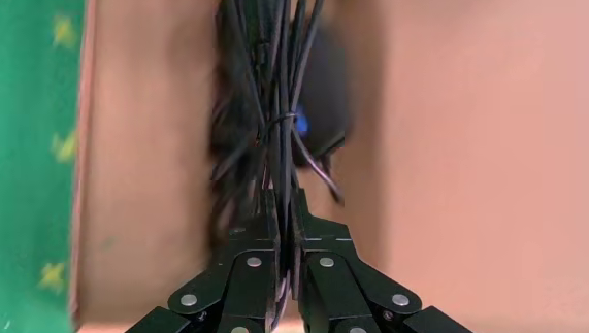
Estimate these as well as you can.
Query: How far away from the viewer does the point at 7,74 sit?
Result: approximately 24.0 cm
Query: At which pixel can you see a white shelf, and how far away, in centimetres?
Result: not in the image
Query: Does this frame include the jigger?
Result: no
Query: How far is the point at 54,221 from where the picture was taken?
Result: approximately 24.2 cm
Query: Distance of the box at 137,73 from the lens?
Result: approximately 27.5 cm
